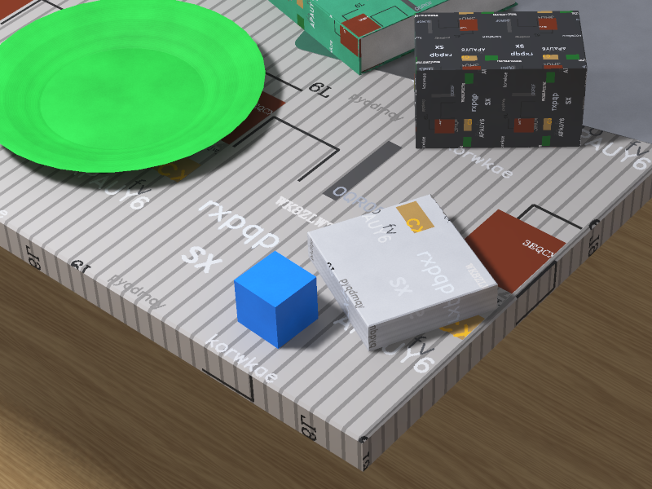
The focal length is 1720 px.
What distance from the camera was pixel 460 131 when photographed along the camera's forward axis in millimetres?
1211

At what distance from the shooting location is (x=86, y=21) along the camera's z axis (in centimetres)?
132.7

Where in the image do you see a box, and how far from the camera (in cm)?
[499,79], 118.0 cm

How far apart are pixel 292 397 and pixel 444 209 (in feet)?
0.647

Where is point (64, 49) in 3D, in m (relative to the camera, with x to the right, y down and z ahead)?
(-0.199, -0.148, 1.311)

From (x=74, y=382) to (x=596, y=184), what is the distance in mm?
962

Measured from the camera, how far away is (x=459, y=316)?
109.0 centimetres

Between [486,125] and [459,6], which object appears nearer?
[486,125]

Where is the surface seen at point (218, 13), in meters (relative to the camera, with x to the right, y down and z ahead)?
(-0.083, -0.177, 1.320)

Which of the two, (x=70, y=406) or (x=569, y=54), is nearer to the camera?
(x=569, y=54)

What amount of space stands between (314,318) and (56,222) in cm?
20.3

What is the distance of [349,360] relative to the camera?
1.072m

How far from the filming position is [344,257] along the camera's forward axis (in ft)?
3.634

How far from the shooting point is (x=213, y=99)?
1.262m

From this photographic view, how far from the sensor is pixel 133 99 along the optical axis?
127.0cm

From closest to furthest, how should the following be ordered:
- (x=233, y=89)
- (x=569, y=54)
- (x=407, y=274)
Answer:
1. (x=407, y=274)
2. (x=569, y=54)
3. (x=233, y=89)

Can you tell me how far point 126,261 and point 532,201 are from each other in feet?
0.913

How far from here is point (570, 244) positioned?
3.755 feet
